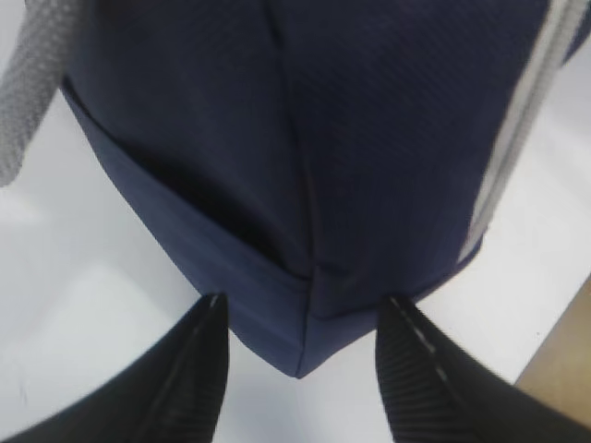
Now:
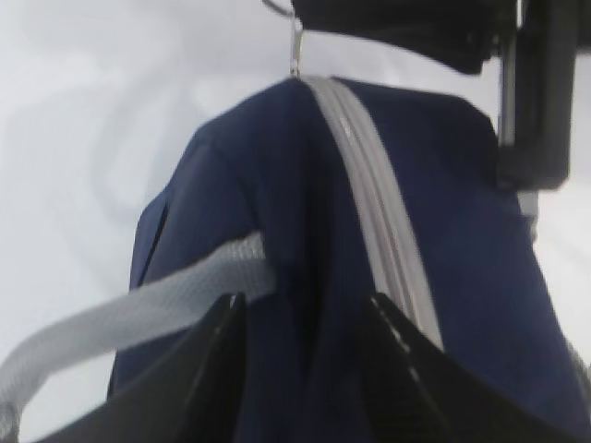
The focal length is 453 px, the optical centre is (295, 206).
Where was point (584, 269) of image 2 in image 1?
[542, 228]
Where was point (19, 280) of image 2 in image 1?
out of view
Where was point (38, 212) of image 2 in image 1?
out of view
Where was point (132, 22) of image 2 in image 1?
out of view
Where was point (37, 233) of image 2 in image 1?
out of view
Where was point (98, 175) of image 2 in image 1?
out of view
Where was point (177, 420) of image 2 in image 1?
on the gripper
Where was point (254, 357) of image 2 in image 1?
moved
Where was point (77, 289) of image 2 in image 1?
out of view
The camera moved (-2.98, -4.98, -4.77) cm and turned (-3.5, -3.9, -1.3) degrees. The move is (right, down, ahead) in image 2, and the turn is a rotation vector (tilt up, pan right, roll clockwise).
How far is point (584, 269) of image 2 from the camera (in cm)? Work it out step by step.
In image 1: (542, 228)
Lens distortion: small
Without the rotation = (542, 228) rotated by (3.5, 3.9, 1.3) degrees = (583, 207)
Disparity in y = 207 − 269 = -62 px
Pixels from centre = 207 − 206 = 1 px
Depth = (focal length × move down − pixels from centre × move ahead) / disparity = (453 × (-4.98) − 1 × (-4.77)) / (-62) = (-2255.94 − (-4.77)) / (-62) = -2251.17 / (-62) = 36.3 cm
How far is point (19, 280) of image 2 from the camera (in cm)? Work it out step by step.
In image 1: out of view, so can't triangulate
Depth by eye ≈ 31.0 cm
